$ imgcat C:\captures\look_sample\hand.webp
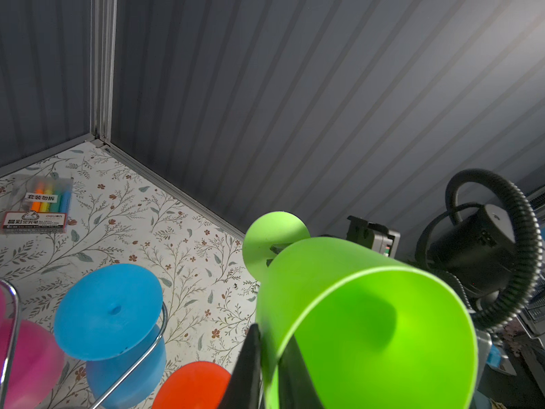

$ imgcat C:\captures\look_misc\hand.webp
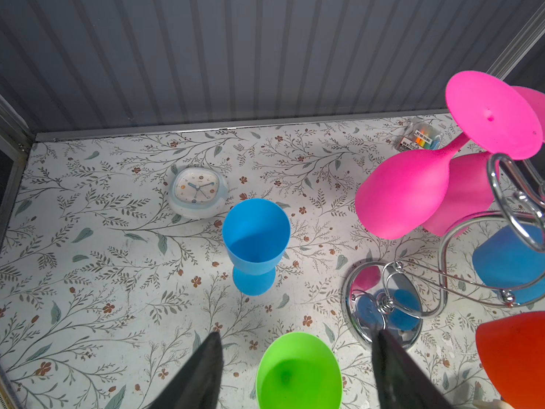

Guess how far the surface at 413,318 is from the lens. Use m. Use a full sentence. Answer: The camera's distance to the surface at 413,318 comes out to 0.41 meters.
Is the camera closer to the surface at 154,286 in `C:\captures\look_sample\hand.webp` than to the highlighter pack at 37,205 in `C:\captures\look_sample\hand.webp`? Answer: Yes
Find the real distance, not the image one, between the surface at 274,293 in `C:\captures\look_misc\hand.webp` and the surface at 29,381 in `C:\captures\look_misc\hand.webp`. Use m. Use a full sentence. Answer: A string stretched from the surface at 274,293 in `C:\captures\look_misc\hand.webp` to the surface at 29,381 in `C:\captures\look_misc\hand.webp` would measure 0.34 meters.
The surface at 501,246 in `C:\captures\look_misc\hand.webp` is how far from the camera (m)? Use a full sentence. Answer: The photo places the surface at 501,246 in `C:\captures\look_misc\hand.webp` at a depth of 0.28 meters.
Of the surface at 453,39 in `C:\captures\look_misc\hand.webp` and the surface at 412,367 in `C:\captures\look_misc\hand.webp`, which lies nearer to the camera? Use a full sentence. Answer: When the surface at 453,39 in `C:\captures\look_misc\hand.webp` and the surface at 412,367 in `C:\captures\look_misc\hand.webp` are compared by distance to the camera, the closer is the surface at 412,367 in `C:\captures\look_misc\hand.webp`.
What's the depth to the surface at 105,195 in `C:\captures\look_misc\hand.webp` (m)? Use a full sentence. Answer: Relative to the camera, the surface at 105,195 in `C:\captures\look_misc\hand.webp` sits at a depth of 0.50 meters.
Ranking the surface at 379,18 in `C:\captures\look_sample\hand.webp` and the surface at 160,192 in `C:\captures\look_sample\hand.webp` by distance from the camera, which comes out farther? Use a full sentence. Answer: Measured from the camera, the farther of the surface at 379,18 in `C:\captures\look_sample\hand.webp` and the surface at 160,192 in `C:\captures\look_sample\hand.webp` is the surface at 160,192 in `C:\captures\look_sample\hand.webp`.
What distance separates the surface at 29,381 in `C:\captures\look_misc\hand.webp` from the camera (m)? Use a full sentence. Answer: Along the camera's viewing axis, the surface at 29,381 in `C:\captures\look_misc\hand.webp` is 0.36 meters out.
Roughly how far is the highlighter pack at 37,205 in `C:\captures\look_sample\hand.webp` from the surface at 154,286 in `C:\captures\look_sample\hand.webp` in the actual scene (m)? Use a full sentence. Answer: Between the highlighter pack at 37,205 in `C:\captures\look_sample\hand.webp` and the surface at 154,286 in `C:\captures\look_sample\hand.webp`, the distance is 0.48 meters.
